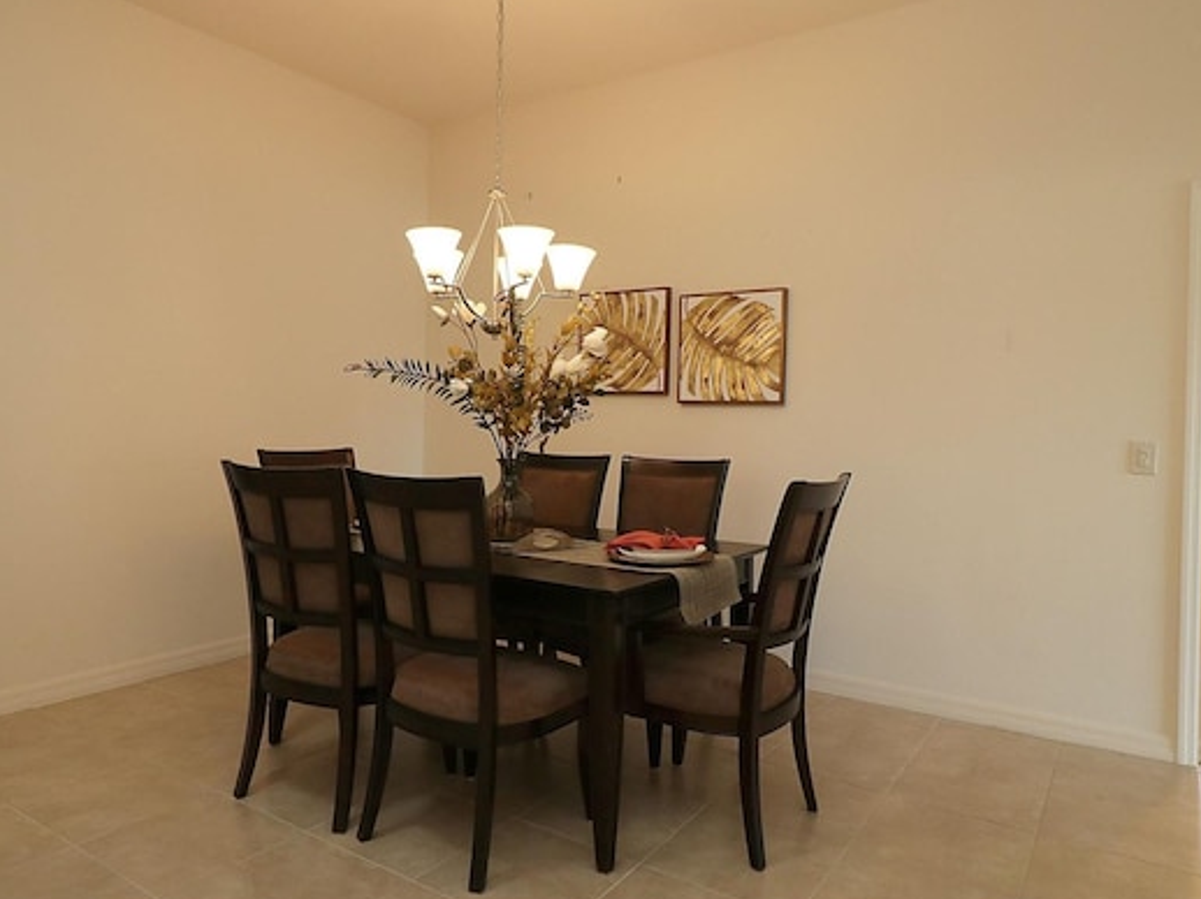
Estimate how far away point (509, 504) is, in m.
2.764
